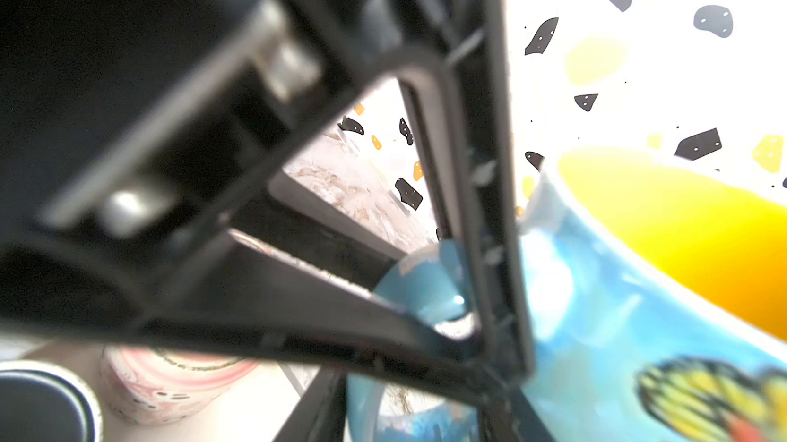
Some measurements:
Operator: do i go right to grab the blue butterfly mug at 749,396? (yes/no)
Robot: Yes
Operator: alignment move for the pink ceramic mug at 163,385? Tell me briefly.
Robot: Adjust 12.0 cm left and 6.5 cm down.
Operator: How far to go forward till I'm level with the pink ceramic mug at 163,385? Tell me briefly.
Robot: I'd say 3.6 cm.
